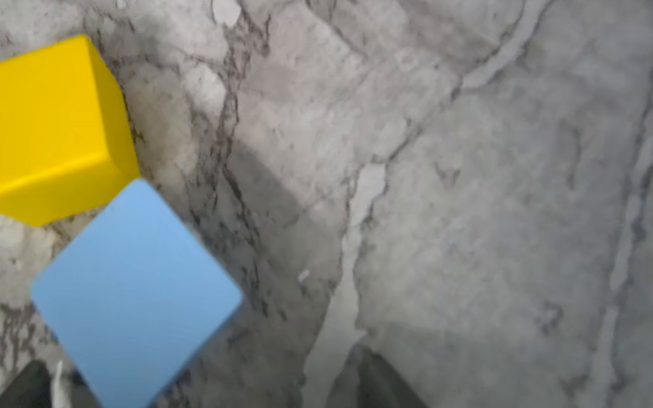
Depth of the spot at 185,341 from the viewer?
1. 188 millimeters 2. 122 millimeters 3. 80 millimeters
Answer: 3. 80 millimeters
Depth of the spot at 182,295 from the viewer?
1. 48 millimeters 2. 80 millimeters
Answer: 2. 80 millimeters
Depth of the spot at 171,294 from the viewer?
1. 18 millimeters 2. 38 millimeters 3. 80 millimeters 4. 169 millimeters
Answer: 3. 80 millimeters
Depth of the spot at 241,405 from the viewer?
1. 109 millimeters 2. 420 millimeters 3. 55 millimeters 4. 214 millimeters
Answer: 1. 109 millimeters
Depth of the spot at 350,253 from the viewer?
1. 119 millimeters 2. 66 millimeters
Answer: 1. 119 millimeters
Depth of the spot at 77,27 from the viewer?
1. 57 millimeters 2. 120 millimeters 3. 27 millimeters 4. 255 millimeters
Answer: 2. 120 millimeters
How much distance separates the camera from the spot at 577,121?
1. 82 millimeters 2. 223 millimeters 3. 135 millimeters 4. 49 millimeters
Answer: 3. 135 millimeters
